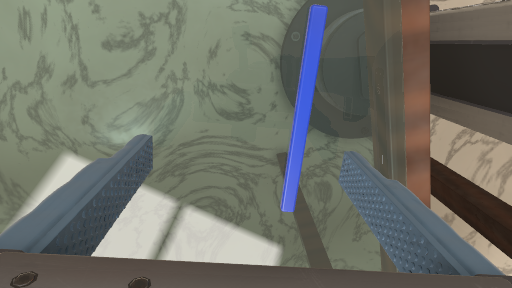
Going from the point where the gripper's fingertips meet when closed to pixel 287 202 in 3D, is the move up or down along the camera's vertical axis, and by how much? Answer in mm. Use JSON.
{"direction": "down", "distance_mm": 35}

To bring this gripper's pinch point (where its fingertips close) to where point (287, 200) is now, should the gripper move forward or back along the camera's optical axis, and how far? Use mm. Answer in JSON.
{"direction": "forward", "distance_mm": 26}

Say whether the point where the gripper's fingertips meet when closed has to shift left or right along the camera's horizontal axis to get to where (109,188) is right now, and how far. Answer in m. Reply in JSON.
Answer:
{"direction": "left", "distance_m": 0.061}

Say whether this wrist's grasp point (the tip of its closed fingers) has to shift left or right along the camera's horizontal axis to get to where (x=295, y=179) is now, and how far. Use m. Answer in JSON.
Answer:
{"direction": "right", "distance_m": 0.035}

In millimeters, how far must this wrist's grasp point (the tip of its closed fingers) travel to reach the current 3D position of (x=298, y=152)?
39

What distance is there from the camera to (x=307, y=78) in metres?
0.205

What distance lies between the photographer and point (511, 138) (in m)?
0.476

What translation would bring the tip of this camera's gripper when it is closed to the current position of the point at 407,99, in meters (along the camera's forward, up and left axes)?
(0.037, 0.047, -0.127)

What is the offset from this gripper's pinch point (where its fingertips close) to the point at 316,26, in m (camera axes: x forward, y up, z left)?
(-0.013, 0.086, -0.044)

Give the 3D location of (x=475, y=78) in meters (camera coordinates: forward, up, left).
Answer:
(0.526, 0.114, -0.381)

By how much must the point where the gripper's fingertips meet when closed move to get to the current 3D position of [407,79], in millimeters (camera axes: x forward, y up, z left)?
(32, 62, -124)

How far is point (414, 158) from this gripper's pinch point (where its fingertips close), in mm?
151

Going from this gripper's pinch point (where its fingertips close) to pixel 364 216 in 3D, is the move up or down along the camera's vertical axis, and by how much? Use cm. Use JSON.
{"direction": "down", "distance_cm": 3.0}

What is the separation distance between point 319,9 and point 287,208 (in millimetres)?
143

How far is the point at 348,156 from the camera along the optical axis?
200 mm

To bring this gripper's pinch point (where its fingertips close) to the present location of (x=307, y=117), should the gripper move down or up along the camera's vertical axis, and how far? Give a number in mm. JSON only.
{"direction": "up", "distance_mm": 29}

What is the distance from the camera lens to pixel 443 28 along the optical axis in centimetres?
58.4

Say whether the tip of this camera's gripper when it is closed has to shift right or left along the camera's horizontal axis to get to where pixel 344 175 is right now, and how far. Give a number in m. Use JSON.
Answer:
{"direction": "right", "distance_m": 0.064}
